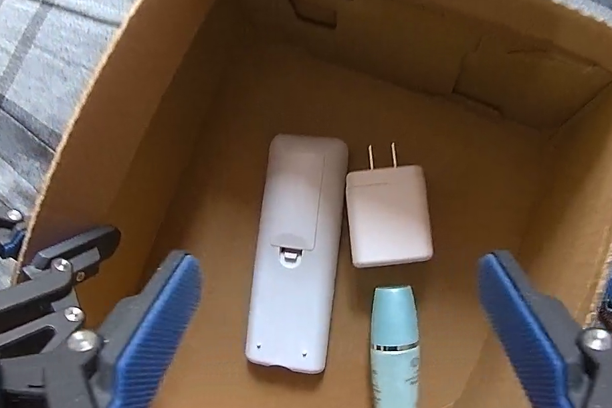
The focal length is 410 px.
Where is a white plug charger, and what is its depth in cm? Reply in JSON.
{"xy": [388, 218], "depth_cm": 20.6}
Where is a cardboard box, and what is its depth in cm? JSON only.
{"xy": [262, 31], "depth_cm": 25.8}
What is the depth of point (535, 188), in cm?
22.2
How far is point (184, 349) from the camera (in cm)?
22.4
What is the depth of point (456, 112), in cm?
23.9
